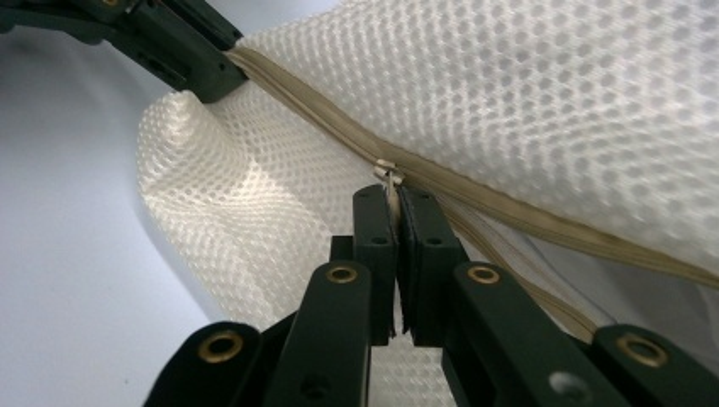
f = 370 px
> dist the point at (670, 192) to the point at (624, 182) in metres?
0.010
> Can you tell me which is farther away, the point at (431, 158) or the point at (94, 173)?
point at (94, 173)
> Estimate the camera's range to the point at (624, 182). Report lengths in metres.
0.074
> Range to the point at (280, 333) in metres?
0.062
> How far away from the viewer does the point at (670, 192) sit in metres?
0.064
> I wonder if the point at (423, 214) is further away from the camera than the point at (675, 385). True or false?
true
